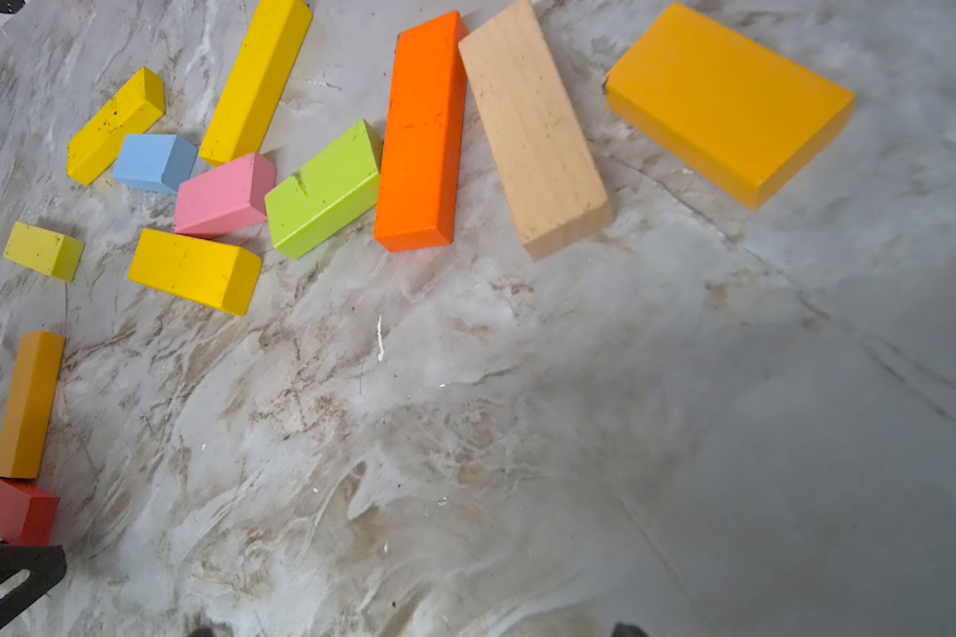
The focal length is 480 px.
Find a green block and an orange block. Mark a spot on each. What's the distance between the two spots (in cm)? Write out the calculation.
Green block: pixel (330, 192), depth ≈ 20.5 cm
Orange block: pixel (420, 166), depth ≈ 18.4 cm
Difference in the image plane ≈ 3.9 cm
Depth difference = 20.5 − 18.4 = 2.1 cm
Distance = √(difference in the image plane² + depth difference²) = √(3.9² + 2.1²) = 4.4 cm
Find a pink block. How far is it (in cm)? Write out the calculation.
Location: (222, 198)
Opposite edges: (214, 168), (235, 230)
Apparent size = √((235 − 214)² + (230 − 168)²) = 65 px
Physical size ≈ 3.2 cm
Distance = focal length × physical size / apparent size = 480 × 3.2 / 65 = 23.6 cm
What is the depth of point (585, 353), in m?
0.154
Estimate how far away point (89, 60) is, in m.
0.396
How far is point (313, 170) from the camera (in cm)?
21.3
